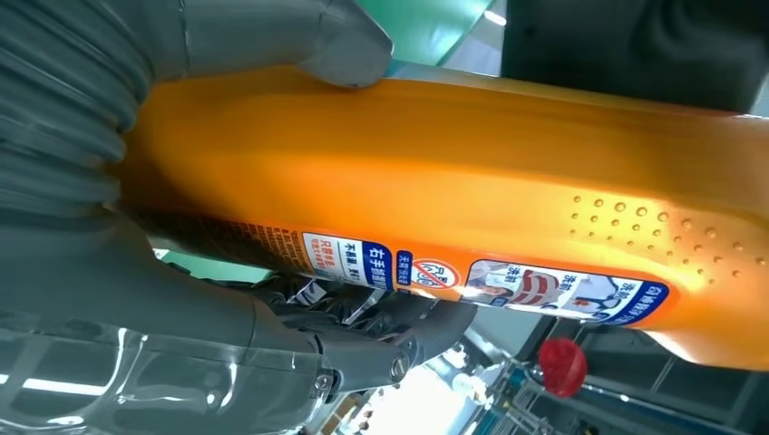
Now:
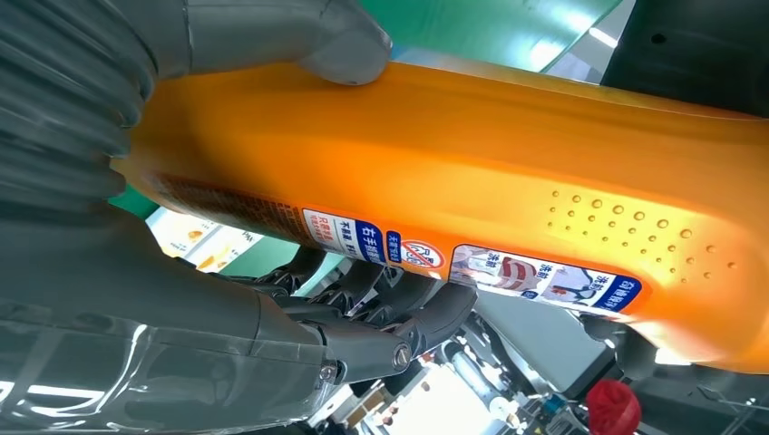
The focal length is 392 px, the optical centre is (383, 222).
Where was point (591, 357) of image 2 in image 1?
[536, 319]
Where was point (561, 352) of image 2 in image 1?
[509, 319]
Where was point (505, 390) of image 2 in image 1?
[465, 366]
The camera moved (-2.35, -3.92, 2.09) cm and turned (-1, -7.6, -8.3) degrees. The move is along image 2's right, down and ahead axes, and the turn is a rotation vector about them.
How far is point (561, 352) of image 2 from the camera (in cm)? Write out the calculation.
Match in image 1: (509, 319)
Lens distortion: small
With the camera's turn undone = (509, 319) rotated by (1, 7.6, 8.3) degrees = (552, 338)
Disparity in y = 338 - 352 = -14 px
Pixels from centre = 338 - 222 = 116 px
Depth = (focal length * move down - pixels from centre * move ahead) / disparity = (392 * (-3.92) - 116 * 2.09) / (-14) = (-1536.64 - 242.44) / (-14) = -1779.08 / (-14) = 127.1 cm
